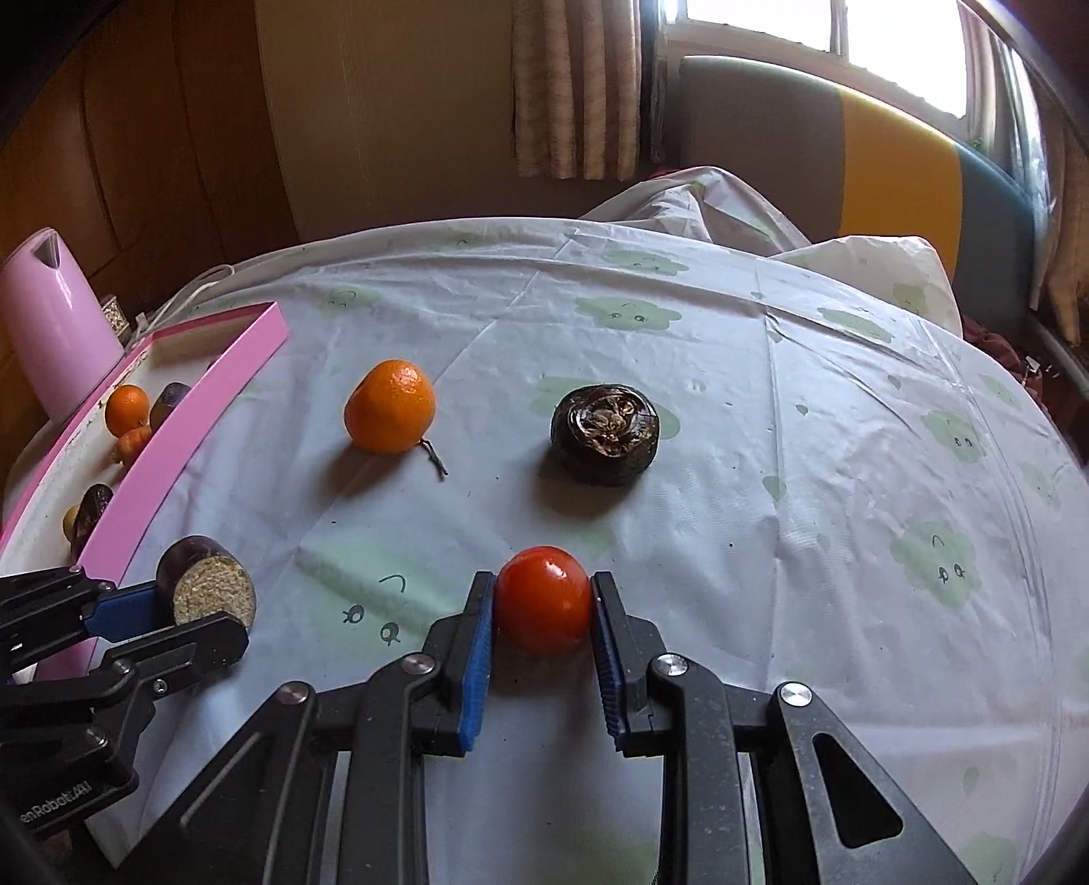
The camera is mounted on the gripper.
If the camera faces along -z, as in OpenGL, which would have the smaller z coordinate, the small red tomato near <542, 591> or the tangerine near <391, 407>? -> the tangerine
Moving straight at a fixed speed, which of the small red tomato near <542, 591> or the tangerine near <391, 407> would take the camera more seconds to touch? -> the tangerine
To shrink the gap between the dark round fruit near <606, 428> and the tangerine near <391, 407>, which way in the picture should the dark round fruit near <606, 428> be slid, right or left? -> left
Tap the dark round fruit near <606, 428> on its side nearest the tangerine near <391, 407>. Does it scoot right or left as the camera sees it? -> right
